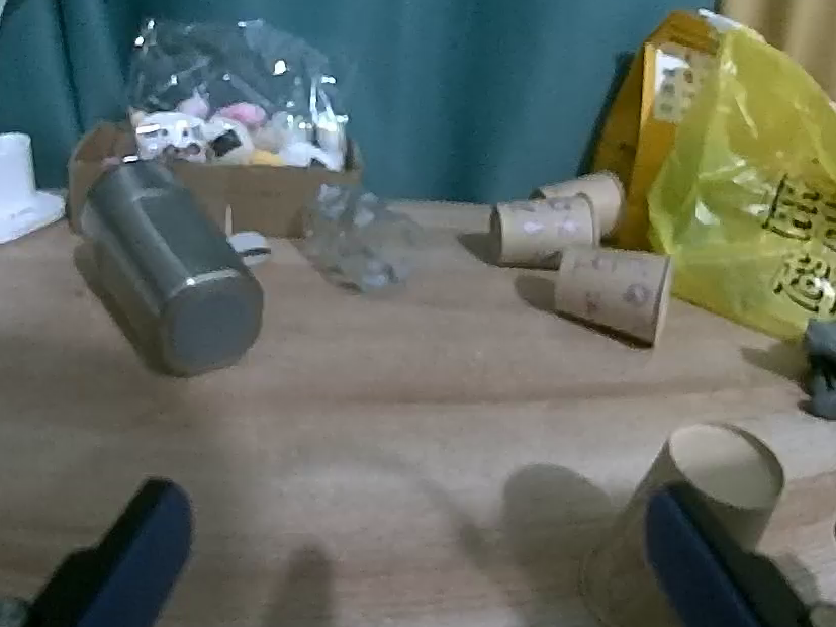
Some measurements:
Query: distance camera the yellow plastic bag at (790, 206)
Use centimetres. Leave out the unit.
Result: 49
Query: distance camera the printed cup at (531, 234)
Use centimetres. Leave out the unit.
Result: 52
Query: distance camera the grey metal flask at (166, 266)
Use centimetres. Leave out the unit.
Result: 33
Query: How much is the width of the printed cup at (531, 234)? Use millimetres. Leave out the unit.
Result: 57
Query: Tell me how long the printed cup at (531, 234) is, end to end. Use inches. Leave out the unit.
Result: 4
